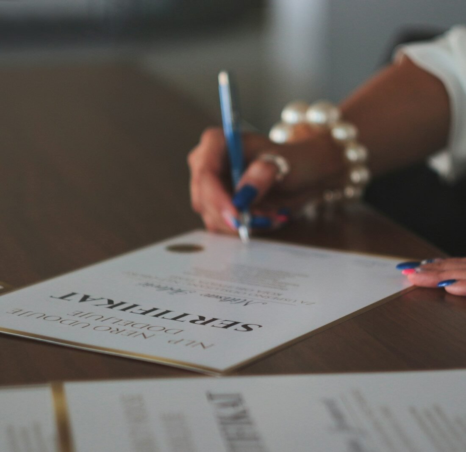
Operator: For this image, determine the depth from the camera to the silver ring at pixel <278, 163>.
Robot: 27.8 in
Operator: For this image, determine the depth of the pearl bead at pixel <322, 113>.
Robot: 30.0 in
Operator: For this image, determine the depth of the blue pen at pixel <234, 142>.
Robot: 27.7 in
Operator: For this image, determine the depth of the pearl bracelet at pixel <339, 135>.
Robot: 29.7 in
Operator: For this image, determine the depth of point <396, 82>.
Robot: 31.8 in
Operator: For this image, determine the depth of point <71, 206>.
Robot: 28.1 in
